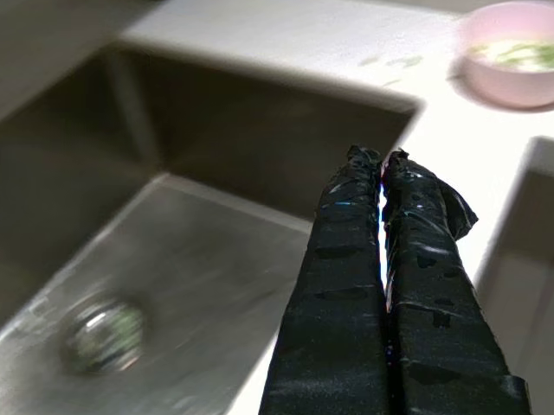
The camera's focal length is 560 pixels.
Query: Looking at this photo, what's the depth of the spot at pixel (152, 82)? Give it in meters.
Result: 0.660 m
Query: Looking at this photo, what's the depth of the spot at pixel (128, 155)? Give it in meters.
Result: 0.745 m
Query: Give me the depth of the spot at pixel (251, 322). Give it in meters.
Result: 0.631 m
Query: For this image, determine the depth of the spot at pixel (154, 202). Give it in meters.
Result: 0.768 m
Query: Which of the spot at pixel (121, 194) and the spot at pixel (304, 106) is at the front, depth-wise?
Result: the spot at pixel (304, 106)
Query: Tell me how far it is between the spot at pixel (154, 202) and the spot at pixel (128, 155). Give it in meters.
Result: 0.071 m
Query: what is distance of the spot at pixel (279, 220) to the camera
Give it in meters.
Result: 0.712 m
